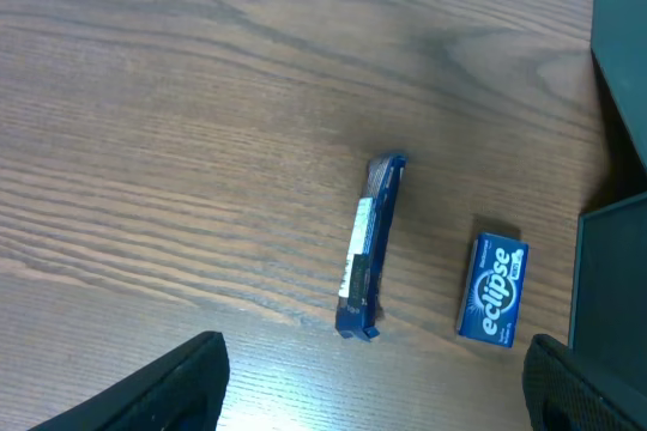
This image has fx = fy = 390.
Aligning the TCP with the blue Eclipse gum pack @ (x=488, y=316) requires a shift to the right.
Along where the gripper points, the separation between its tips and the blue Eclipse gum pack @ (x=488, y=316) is 15 cm.
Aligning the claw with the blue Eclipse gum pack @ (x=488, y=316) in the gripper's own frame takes 8 cm right and 11 cm down.
